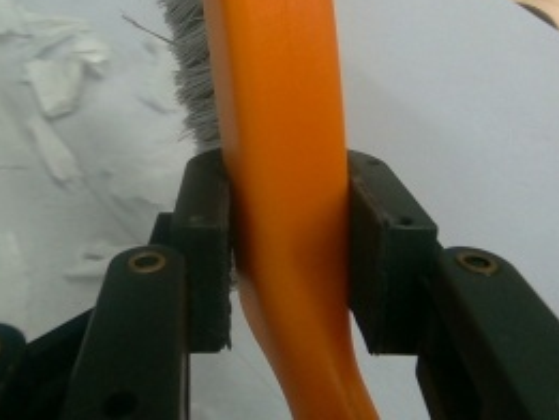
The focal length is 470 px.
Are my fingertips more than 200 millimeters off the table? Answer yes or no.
No

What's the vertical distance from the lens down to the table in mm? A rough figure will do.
The lens's height over the table is 209 millimeters.

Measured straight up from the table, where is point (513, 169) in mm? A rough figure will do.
Point (513, 169) is 0 millimeters above the table.

